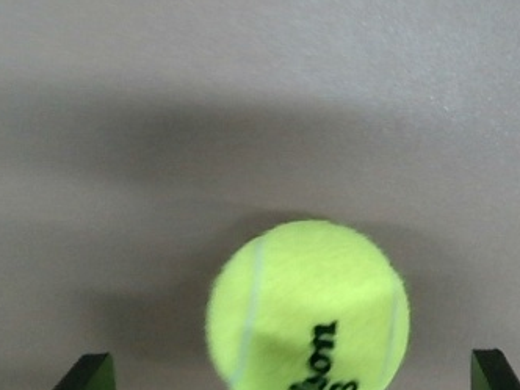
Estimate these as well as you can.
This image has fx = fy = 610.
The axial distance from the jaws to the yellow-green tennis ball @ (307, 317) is 2.6 centimeters.
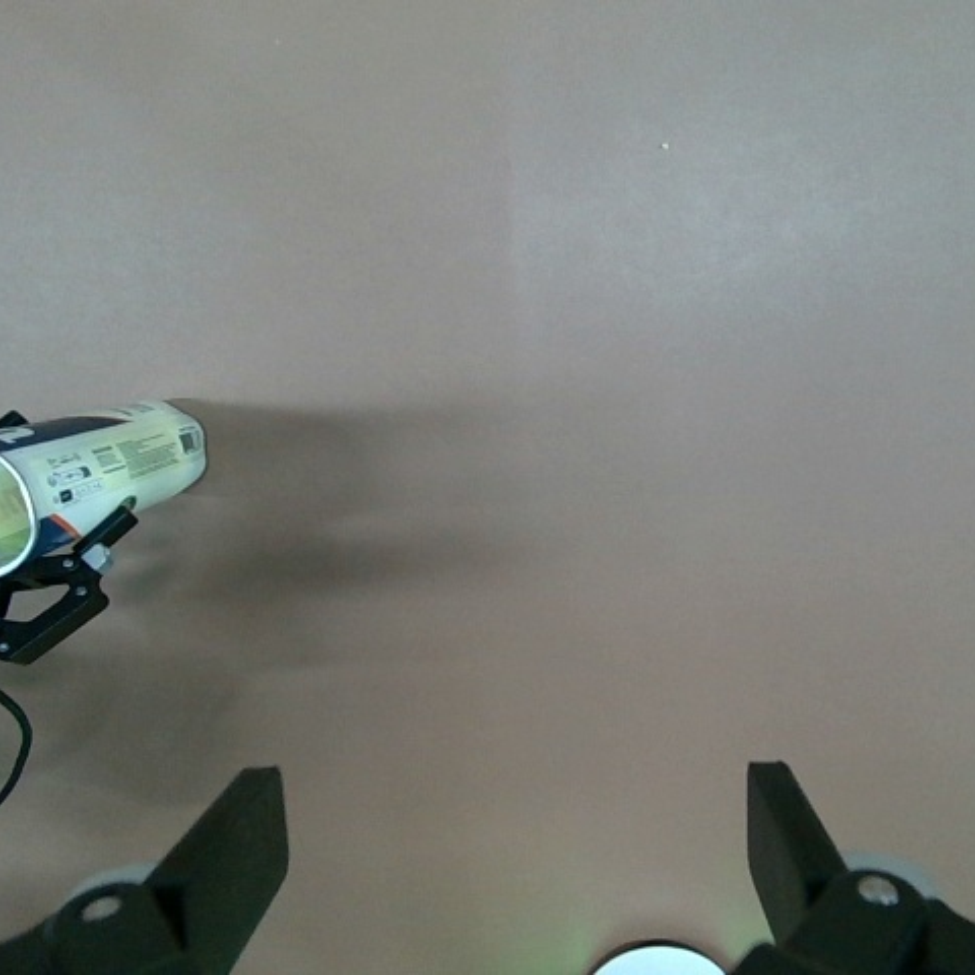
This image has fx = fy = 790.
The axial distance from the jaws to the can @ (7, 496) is 24.1 centimeters.
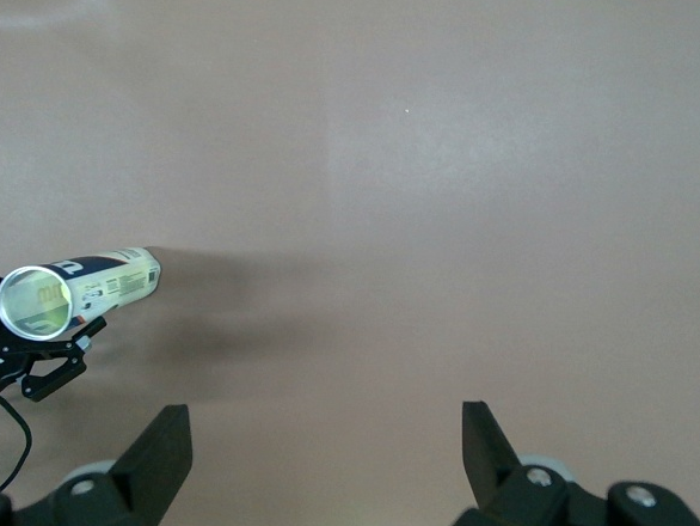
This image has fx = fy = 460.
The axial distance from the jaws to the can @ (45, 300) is 27.3 centimeters.
